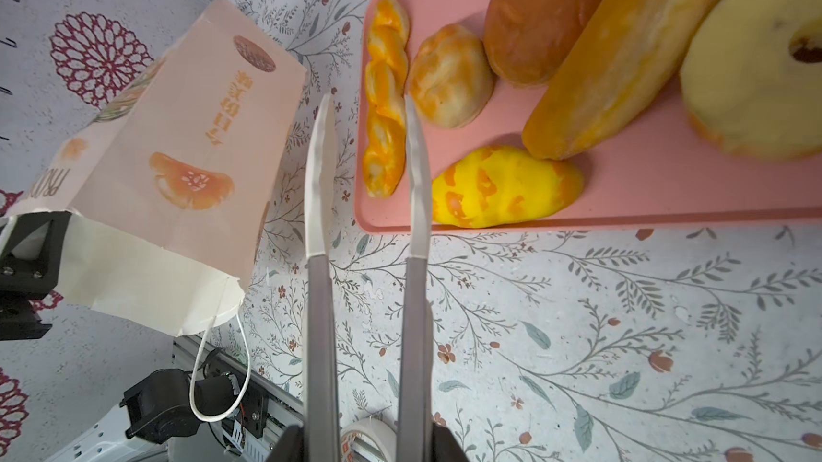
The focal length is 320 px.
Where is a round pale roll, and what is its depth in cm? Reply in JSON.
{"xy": [450, 80], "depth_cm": 26.7}
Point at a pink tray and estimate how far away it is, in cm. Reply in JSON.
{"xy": [661, 178], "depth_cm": 21.1}
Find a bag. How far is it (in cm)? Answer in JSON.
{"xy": [162, 180], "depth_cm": 24.3}
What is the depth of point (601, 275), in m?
0.232
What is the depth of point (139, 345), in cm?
72.2
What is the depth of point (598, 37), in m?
0.181
